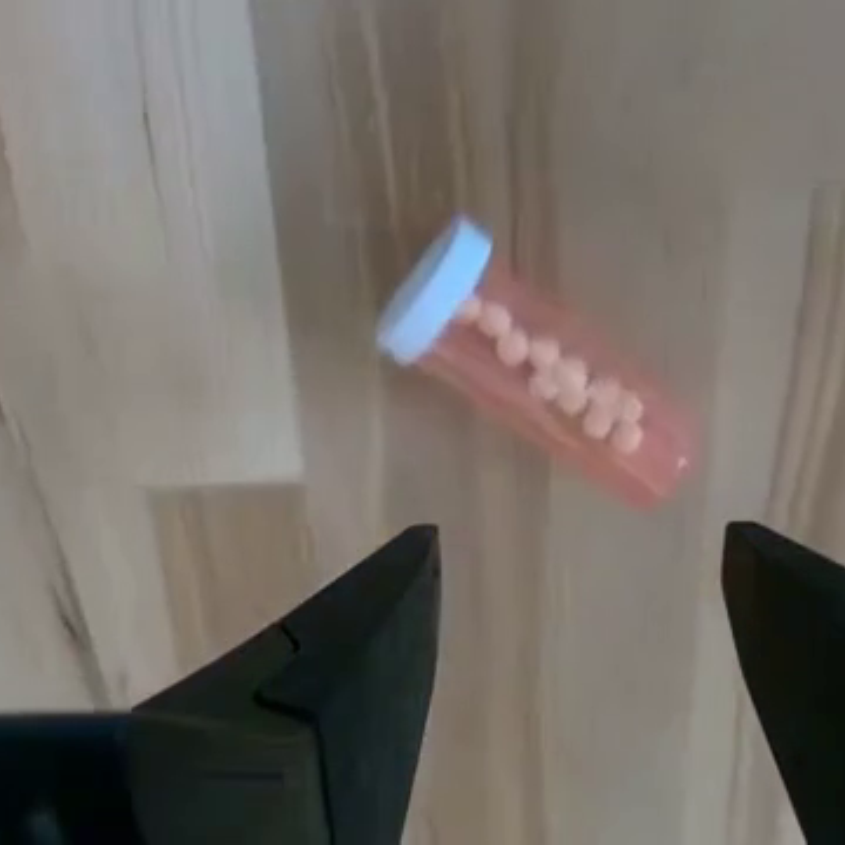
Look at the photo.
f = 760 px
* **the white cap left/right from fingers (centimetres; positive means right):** -2.4
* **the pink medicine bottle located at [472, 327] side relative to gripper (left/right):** left
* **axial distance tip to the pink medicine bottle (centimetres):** 5.7
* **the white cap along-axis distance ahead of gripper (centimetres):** 3.6
